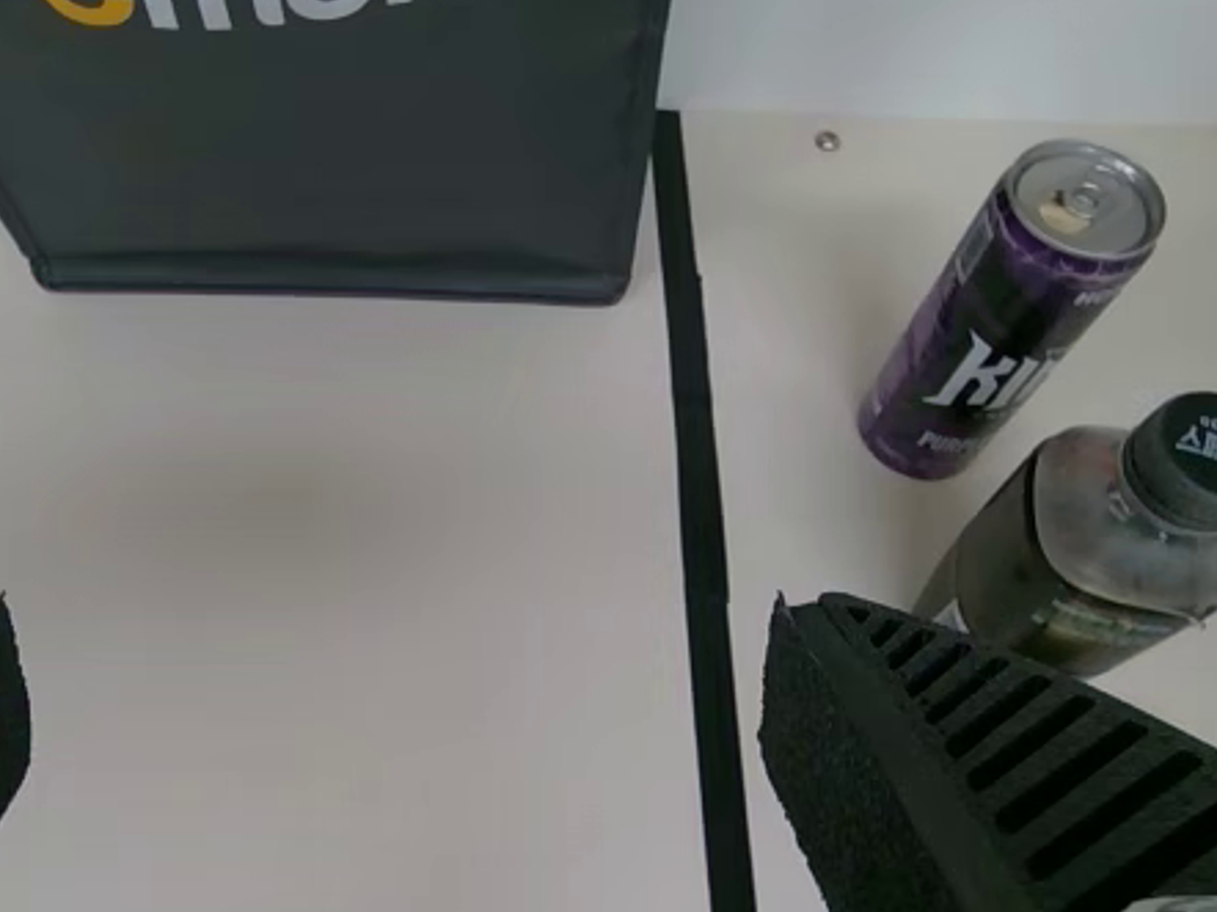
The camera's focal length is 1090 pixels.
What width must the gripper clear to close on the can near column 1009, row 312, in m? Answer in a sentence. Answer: The true width of the can near column 1009, row 312 is 0.056 m.
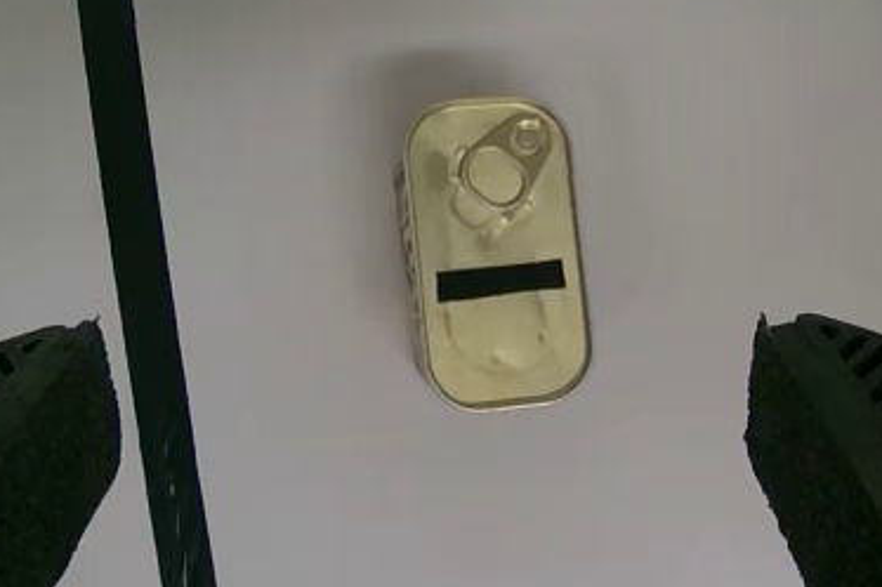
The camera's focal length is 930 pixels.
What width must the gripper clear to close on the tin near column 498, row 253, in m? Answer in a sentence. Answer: The true width of the tin near column 498, row 253 is 0.058 m.
